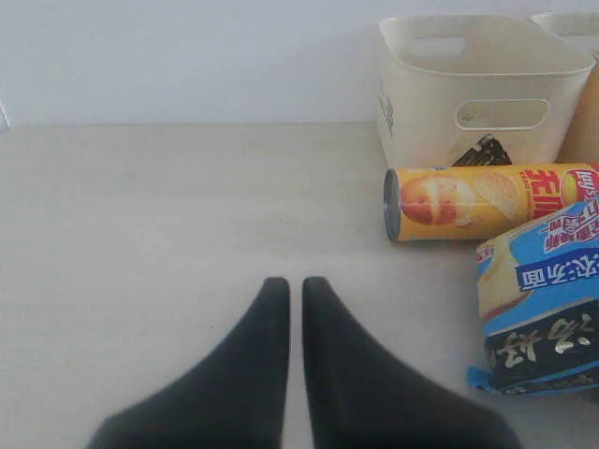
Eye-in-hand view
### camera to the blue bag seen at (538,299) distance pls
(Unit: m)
about 0.273 m

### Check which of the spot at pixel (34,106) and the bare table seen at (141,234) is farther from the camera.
the spot at pixel (34,106)

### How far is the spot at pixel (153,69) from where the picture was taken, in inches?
about 25.2 in

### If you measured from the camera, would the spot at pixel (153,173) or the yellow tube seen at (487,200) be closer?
the yellow tube seen at (487,200)

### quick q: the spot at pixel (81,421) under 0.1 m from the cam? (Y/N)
N

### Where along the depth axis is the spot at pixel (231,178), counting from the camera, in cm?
about 55.3 cm

